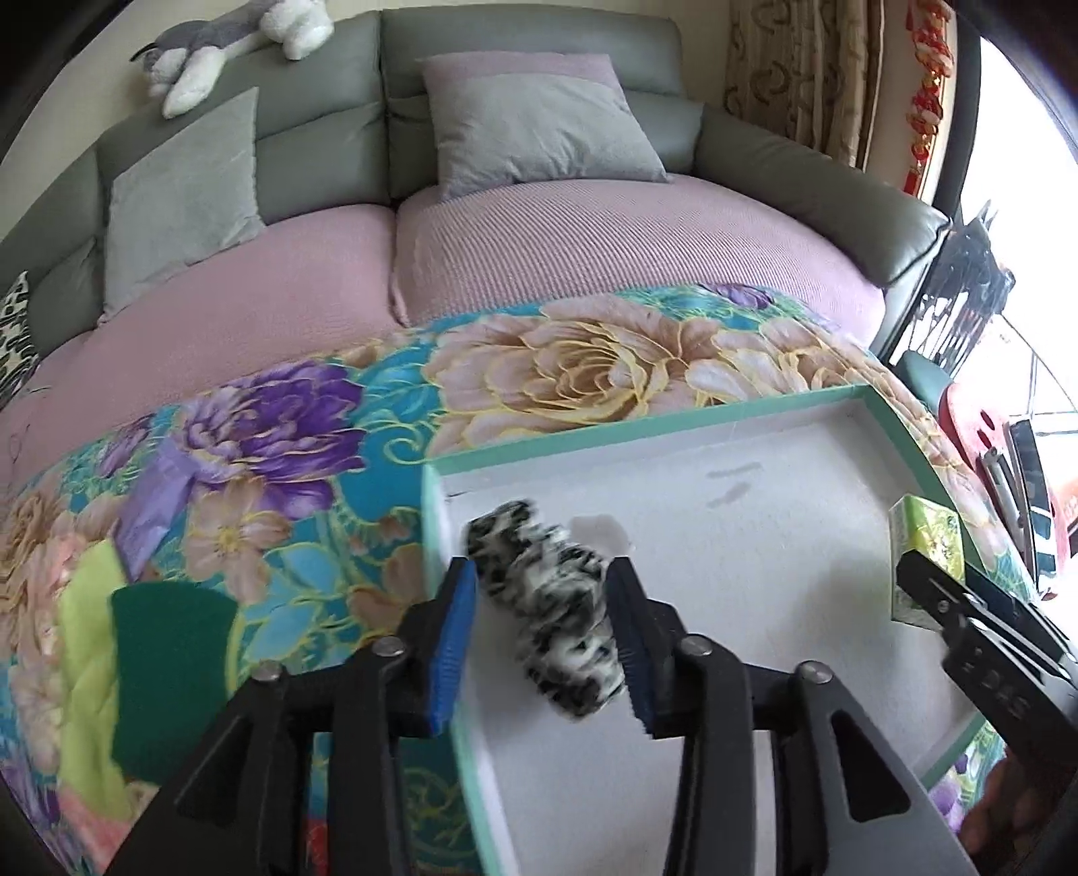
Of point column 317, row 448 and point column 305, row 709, point column 317, row 448 is lower.
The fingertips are 4.9 cm off the table.
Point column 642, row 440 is 2.0 cm above the table.
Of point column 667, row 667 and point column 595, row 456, point column 595, row 456 is lower.
